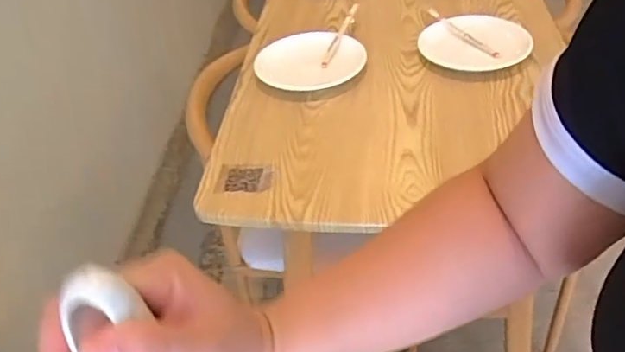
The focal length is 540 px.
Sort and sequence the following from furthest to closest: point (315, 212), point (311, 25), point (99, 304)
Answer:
point (311, 25), point (315, 212), point (99, 304)

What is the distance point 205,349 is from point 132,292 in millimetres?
39

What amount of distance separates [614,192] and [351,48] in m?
0.744

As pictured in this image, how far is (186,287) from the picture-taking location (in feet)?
0.824

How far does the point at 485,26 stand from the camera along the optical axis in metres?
0.967

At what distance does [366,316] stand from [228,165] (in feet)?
1.724

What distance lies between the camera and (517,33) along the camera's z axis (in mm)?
919

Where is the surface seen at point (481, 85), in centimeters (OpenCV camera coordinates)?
(27.6, -14.6, 86.8)

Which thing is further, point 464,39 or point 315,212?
point 464,39

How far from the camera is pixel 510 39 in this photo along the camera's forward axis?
0.916m

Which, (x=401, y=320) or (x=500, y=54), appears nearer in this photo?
(x=401, y=320)

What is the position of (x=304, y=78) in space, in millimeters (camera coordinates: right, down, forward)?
(-11, -163, 919)

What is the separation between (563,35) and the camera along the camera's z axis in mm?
1036

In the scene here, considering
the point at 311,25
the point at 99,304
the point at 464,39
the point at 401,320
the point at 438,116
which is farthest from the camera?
the point at 311,25

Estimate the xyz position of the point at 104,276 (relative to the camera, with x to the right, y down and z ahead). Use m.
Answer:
(-0.083, 0.041, 0.220)

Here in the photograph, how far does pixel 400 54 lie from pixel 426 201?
0.684 m

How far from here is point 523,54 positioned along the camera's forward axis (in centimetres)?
88.1

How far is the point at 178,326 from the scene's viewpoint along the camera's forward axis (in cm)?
23.5

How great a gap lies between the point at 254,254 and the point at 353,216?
438 mm

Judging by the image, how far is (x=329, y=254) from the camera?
100.2cm

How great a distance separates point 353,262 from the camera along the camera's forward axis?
0.326 metres

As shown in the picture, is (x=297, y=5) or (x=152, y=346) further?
(x=297, y=5)

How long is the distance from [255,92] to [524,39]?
18.20 inches
